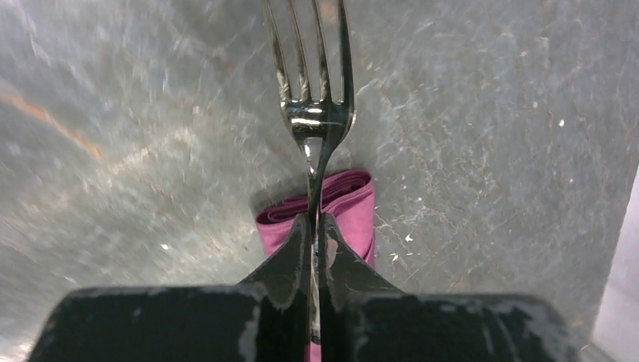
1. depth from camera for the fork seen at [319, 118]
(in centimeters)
Roughly 13.7 cm.
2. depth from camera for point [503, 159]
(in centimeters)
Roughly 35.6 cm.
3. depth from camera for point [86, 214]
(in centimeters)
Roughly 22.4 cm.
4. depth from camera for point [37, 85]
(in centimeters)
Roughly 18.4 cm.
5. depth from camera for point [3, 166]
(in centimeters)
Roughly 19.5 cm.
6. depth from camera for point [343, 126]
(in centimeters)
Roughly 13.8 cm.
